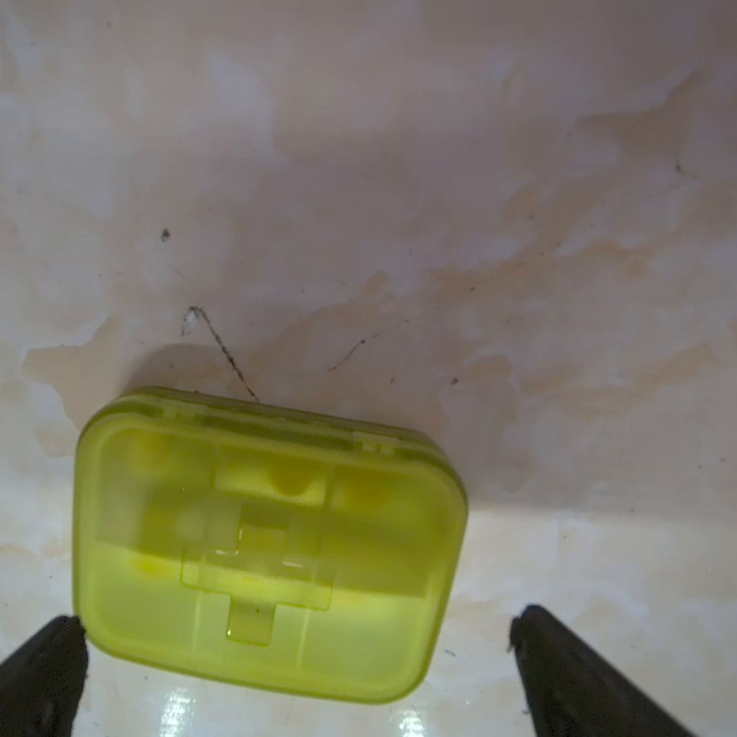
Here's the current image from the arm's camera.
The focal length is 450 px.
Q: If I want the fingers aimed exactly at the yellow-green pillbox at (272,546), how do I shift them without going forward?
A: 0.3 in left and 0.1 in up to line up with the yellow-green pillbox at (272,546).
